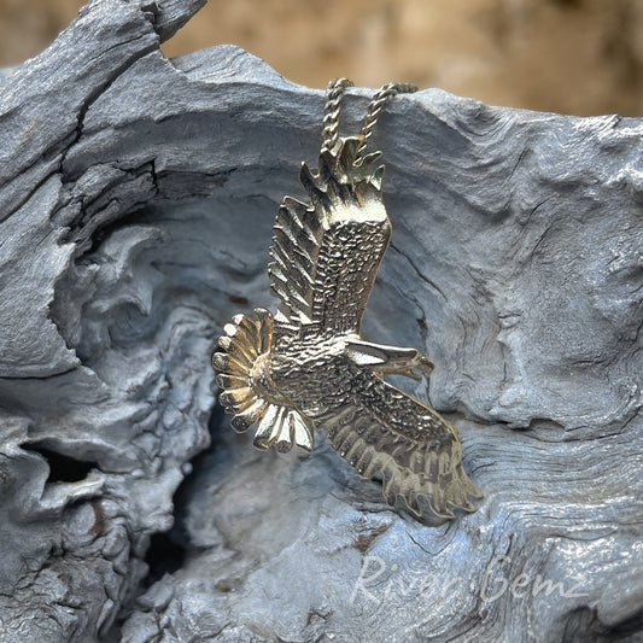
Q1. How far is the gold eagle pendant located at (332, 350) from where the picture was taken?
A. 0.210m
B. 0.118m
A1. B.

